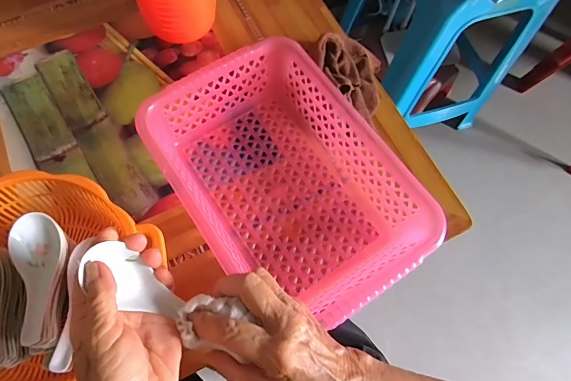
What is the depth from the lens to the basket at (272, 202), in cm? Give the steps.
Edge pixels: (187, 76), (380, 295)
Actual size across the view ≈ 33.3 cm
Size in the image = √((380 - 187)² + (295 - 76)²) = 292 px
Focal length ≈ 370 px
Depth = focal length · actual size / size in the image = 370 · 33.3 / 292 = 42.2 cm
